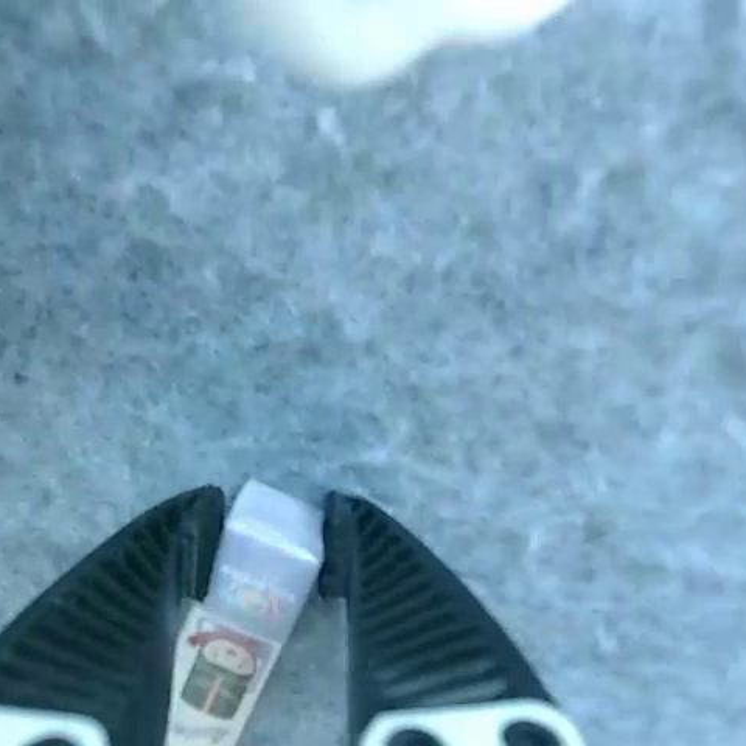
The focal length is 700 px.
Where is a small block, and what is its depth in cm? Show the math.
Position in the image: (246, 614)
Endpoints: (195, 606), (285, 644)
Size in the image = √((285 − 195)² + (644 − 606)²) = 98 px
Physical size ≈ 1.6 cm
Distance from the camera = focal length × physical size / size in the image = 700 × 1.6 / 98 = 11.4 cm
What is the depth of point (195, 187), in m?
0.121
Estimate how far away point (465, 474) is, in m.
0.121
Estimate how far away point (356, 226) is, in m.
0.116
